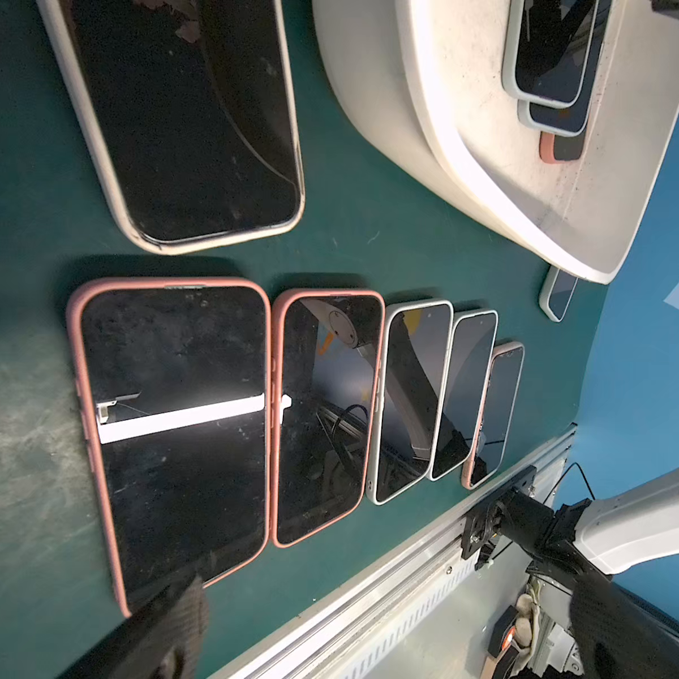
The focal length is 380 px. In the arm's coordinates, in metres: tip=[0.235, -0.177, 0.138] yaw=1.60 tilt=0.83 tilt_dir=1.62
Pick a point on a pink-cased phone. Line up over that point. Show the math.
Pink-cased phone: pixel (101, 286)
Spot straight below the gripper: (192, 406)
Offset right in the image ~ -0.018 m
Offset up in the image ~ 0.054 m
Image right, in the arm's axes = (cos(yaw), sin(yaw)) = (cos(1.60), sin(1.60)) = (-0.029, 1.000)
Image up, in the arm's axes = (-sin(yaw), cos(yaw)) = (-1.000, -0.029)
Move = offset right * image right + offset up * image up = -0.018 * (-0.029, 1.000) + 0.054 * (-1.000, -0.029) = (-0.053, -0.020) m
Target = tip + move = (0.235, -0.177) + (-0.053, -0.020) = (0.182, -0.197) m
Distance to move = sqrt((-0.053)**2 + (-0.020)**2) = 0.057 m
Lined up to begin with (within 0.02 m)? 0.057 >= 0.02, so no
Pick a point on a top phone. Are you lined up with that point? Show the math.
Top phone: pixel (177, 76)
Spot straight below the gripper: (192, 406)
Offset right in the image ~ 0.020 m (as if seen from straight overhead; perspective puts the point's pixel left of the landing spot)
Offset up in the image ~ 0.114 m
Image right, in the arm's axes = (cos(yaw), sin(yaw)) = (cos(1.60), sin(1.60)) = (-0.029, 1.000)
Image up, in the arm's axes = (-sin(yaw), cos(yaw)) = (-1.000, -0.029)
Move = offset right * image right + offset up * image up = 0.020 * (-0.029, 1.000) + 0.114 * (-1.000, -0.029) = (-0.115, 0.017) m
Target = tip + move = (0.235, -0.177) + (-0.115, 0.017) = (0.120, -0.160) m
Distance to move = sqrt((-0.115)**2 + 0.017**2) = 0.116 m
Lined up (within 0.02 m)? 0.116 >= 0.02, so no
